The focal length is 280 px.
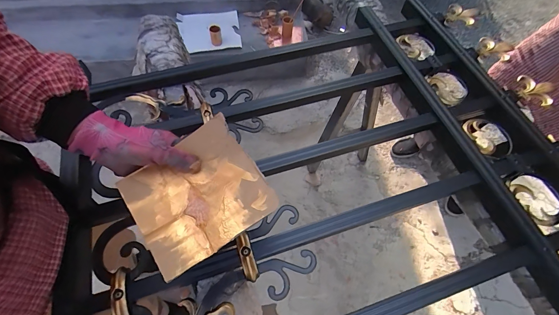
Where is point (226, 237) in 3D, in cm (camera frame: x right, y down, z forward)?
(-6.2, 9.4, 33.2)

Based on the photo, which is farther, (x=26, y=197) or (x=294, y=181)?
(x=294, y=181)

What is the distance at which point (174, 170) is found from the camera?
1.178 ft

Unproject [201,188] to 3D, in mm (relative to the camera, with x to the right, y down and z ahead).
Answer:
(-98, 39, 354)

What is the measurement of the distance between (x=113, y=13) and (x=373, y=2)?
4.122ft

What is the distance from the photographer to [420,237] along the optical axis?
1.179 m

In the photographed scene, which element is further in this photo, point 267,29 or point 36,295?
point 267,29

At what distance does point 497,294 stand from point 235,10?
5.383 ft

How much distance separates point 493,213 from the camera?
499 mm

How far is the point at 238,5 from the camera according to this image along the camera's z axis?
4.605ft

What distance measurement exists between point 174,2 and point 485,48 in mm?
1365

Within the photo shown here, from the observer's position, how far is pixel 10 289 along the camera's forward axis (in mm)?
314

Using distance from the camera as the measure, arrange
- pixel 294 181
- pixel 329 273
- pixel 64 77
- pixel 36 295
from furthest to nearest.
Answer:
pixel 294 181 > pixel 329 273 > pixel 36 295 > pixel 64 77

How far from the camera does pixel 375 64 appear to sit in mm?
737

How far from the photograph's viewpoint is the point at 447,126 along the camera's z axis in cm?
53.9

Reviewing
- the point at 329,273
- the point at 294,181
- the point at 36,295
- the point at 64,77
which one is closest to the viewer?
the point at 64,77

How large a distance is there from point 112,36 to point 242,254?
139.4cm

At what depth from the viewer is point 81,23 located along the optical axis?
1.312 meters

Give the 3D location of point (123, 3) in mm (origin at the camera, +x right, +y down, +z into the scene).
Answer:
(-773, -760, 1395)

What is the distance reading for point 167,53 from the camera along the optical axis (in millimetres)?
633

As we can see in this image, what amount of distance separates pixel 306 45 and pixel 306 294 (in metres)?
0.881

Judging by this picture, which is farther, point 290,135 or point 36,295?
point 290,135

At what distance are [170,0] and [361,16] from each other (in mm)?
1147
